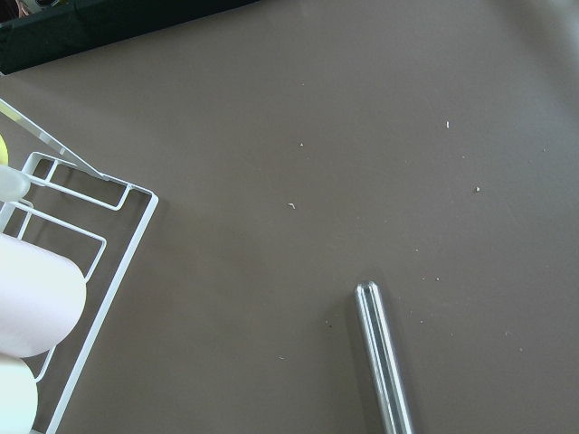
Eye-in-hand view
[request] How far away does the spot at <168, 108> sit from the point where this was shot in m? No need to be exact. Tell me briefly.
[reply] Close to 0.43 m.
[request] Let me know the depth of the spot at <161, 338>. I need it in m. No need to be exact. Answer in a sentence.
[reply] It's 0.37 m away.
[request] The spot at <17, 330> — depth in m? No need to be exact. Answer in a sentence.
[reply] It's 0.26 m away.
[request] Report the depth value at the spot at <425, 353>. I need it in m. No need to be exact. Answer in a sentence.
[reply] The depth is 0.37 m.
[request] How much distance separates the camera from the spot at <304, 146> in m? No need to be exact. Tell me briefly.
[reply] Close to 0.42 m.
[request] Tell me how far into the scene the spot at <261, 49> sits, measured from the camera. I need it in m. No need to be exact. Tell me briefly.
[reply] Estimated at 0.45 m.
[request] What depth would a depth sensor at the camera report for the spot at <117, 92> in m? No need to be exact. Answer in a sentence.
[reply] It's about 0.44 m away.
